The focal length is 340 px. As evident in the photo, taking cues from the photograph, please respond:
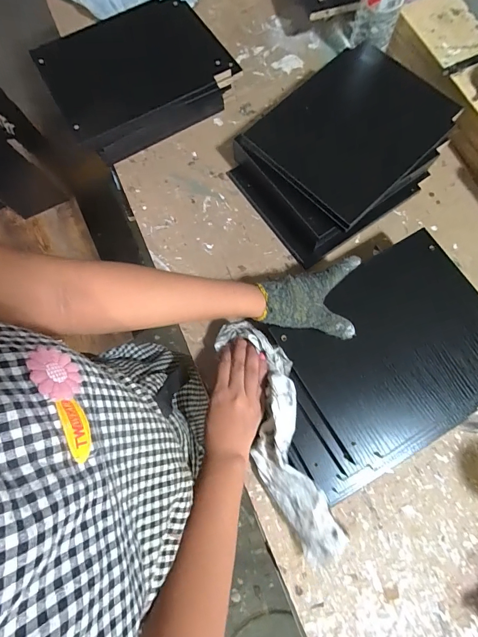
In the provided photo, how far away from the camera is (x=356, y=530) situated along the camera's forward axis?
0.478m

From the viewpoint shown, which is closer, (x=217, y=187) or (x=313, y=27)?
(x=217, y=187)

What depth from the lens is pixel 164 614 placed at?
32.4cm

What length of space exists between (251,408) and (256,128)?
1.469 feet

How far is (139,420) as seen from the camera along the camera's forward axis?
300 millimetres

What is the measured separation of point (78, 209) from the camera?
4.657 feet

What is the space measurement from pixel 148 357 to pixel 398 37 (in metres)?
0.740

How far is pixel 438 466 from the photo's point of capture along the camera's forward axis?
19.70 inches

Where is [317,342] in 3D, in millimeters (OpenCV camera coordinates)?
(119, 36, 516)

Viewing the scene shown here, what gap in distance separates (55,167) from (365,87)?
132.6cm

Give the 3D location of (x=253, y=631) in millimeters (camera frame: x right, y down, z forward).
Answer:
(49, 1089, 1190)

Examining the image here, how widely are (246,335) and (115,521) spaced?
0.287m

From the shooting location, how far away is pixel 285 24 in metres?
0.702

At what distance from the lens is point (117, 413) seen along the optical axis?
27.3 centimetres

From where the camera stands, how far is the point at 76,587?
18.1cm

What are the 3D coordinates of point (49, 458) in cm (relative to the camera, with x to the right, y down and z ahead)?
(-10.5, 7.8, 19.0)

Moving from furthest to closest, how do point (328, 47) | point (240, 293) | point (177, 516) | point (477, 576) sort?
point (328, 47)
point (477, 576)
point (240, 293)
point (177, 516)

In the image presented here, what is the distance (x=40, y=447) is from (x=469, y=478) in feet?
1.852

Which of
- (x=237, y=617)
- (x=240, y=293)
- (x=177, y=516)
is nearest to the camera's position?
(x=177, y=516)

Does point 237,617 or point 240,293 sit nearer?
point 240,293

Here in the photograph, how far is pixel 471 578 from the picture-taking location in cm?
46.7

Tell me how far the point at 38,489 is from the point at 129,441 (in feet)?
0.352

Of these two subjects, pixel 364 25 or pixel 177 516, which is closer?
pixel 177 516
